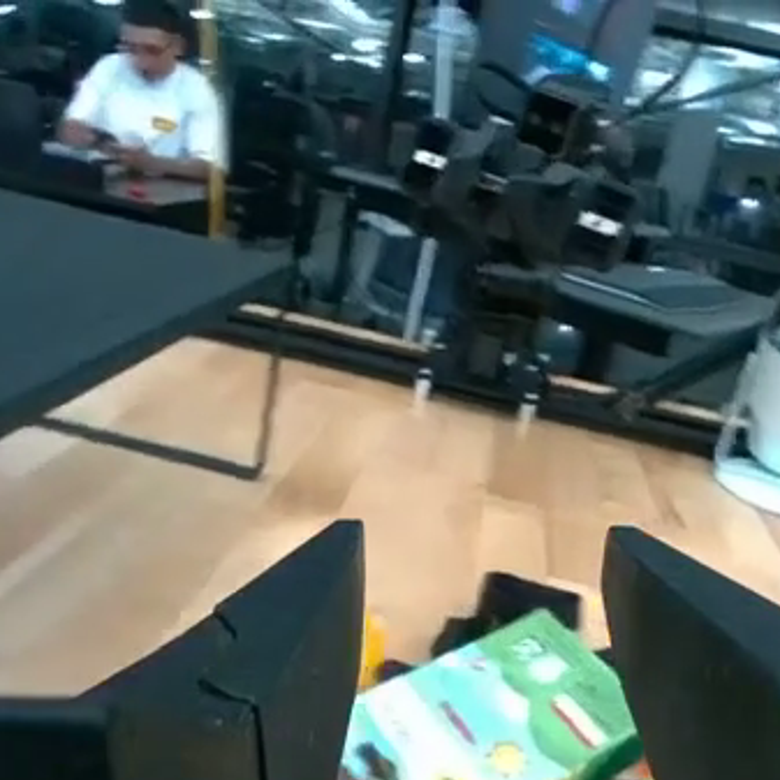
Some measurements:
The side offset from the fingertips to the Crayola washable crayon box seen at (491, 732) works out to 2.0 centimeters right.
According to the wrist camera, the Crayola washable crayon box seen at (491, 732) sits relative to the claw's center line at 14.6 centimeters down.
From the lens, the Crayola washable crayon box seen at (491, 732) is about 27.8 centimeters away.
